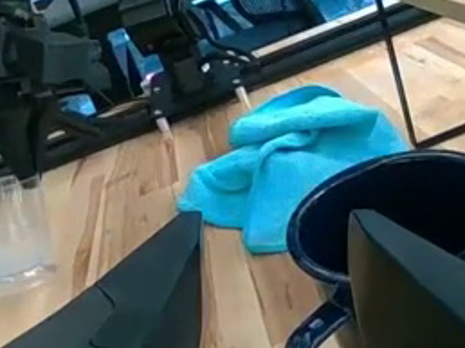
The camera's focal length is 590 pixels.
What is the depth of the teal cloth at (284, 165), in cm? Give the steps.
Physical span ≈ 16.2 cm
Opposite edges: (214, 224), (358, 104)
Apparent span = sqrt((358 - 214)^2 + (224 - 104)^2) = 187 px
Distance = focal length * physical span / apparent span = 590 * 16.2 / 187 = 51.1 cm
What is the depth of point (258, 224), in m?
0.445
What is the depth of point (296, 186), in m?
0.459
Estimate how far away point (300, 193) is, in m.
0.453
